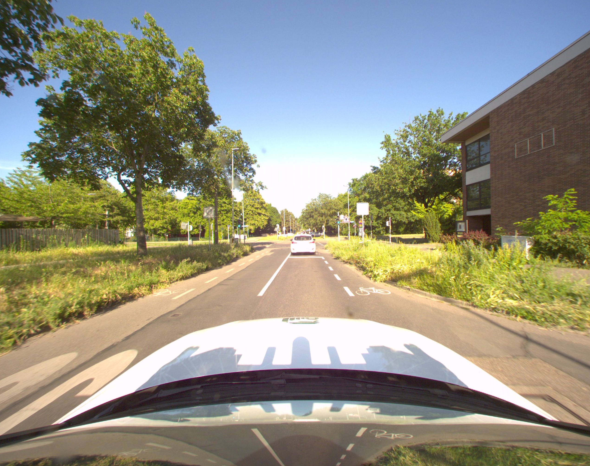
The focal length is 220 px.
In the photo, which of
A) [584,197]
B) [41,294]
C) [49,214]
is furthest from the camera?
[49,214]

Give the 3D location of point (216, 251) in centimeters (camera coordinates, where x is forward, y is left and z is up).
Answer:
(1278, 443, -106)

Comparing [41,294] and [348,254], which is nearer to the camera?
[41,294]

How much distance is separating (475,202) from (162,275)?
2436 cm

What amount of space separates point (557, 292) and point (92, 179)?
60.6 ft

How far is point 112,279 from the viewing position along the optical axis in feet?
21.4

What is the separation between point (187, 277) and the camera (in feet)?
27.7

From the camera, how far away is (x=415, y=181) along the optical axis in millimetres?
24181

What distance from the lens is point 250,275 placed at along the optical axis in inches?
332

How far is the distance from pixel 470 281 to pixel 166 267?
30.0 ft

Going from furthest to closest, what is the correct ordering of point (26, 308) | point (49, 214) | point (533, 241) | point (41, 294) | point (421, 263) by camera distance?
1. point (49, 214)
2. point (533, 241)
3. point (421, 263)
4. point (41, 294)
5. point (26, 308)

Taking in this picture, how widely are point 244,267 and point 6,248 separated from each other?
1379 cm

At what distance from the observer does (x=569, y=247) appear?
7686 mm

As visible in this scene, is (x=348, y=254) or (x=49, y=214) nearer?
(x=348, y=254)

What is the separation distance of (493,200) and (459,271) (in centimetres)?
1489

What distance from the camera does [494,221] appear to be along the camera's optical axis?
15546 millimetres

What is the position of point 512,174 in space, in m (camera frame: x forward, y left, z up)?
(14.02, -13.77, 3.67)

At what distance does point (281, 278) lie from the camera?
779 cm

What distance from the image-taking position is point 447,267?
548 centimetres

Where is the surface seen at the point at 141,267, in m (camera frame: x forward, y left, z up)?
(7.32, 4.96, -1.10)

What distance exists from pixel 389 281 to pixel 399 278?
13.6 inches

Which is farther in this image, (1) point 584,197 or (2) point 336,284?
(1) point 584,197

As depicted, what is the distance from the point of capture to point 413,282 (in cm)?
591
